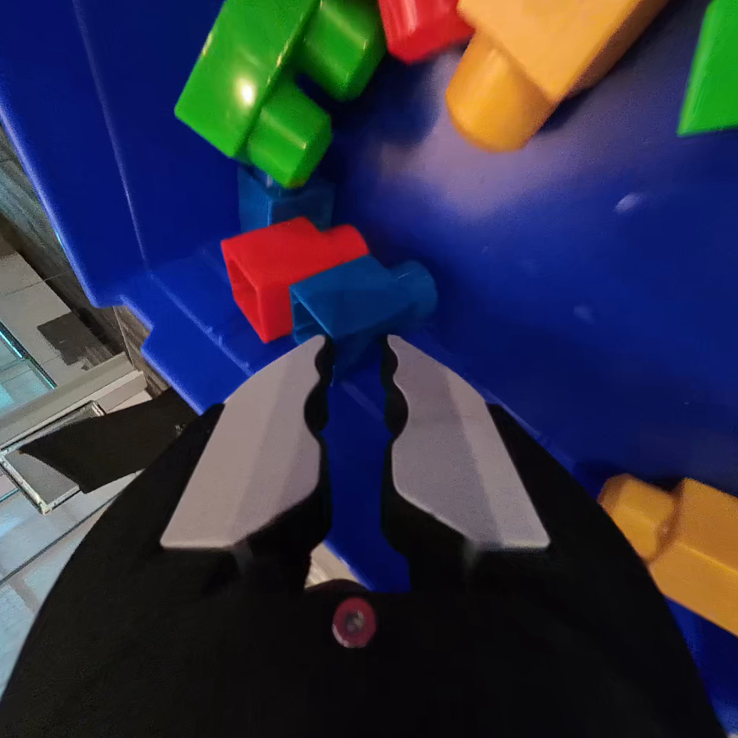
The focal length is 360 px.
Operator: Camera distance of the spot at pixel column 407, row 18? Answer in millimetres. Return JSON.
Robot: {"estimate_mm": 90}
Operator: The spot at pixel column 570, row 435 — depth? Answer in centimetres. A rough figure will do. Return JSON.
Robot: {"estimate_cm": 16}
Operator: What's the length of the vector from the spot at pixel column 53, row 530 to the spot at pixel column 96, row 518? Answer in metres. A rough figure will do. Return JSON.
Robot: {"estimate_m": 0.38}
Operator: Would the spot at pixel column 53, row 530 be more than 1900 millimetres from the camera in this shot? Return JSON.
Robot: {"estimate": true}
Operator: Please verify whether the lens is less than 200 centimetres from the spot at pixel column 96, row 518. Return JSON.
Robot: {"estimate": false}
